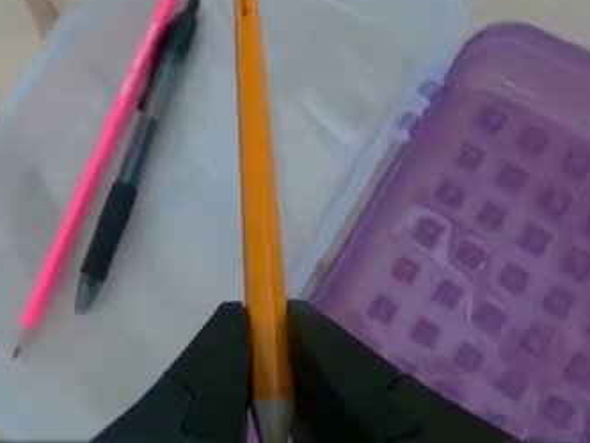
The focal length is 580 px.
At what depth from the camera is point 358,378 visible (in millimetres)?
75

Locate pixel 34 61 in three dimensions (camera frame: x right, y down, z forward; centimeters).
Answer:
(-11.8, -7.3, 24.7)

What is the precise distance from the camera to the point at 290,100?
0.241 metres

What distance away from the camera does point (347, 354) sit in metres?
0.083

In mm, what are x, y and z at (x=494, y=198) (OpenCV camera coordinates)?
(72, -8, 226)

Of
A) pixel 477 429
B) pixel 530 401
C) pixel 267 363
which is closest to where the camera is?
pixel 477 429

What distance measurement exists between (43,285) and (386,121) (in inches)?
6.02

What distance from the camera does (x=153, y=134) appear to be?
23.6cm

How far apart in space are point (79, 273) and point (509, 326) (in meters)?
0.164

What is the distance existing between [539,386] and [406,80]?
123mm

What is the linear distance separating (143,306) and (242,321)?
139 millimetres

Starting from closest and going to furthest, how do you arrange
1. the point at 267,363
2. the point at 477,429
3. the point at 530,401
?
the point at 477,429
the point at 267,363
the point at 530,401

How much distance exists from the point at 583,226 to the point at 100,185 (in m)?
0.184

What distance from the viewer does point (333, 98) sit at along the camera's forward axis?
0.241 m

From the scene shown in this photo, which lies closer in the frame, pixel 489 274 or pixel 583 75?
pixel 489 274

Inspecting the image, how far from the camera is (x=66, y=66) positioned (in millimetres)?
246

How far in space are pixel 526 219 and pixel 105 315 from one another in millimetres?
163

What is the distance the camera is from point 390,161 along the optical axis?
0.233 metres

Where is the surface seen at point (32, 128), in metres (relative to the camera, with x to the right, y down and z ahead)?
(-0.116, -0.041, 0.240)

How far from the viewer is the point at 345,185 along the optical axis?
23.2cm

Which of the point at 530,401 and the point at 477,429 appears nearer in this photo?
the point at 477,429

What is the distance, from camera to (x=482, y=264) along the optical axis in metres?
0.220
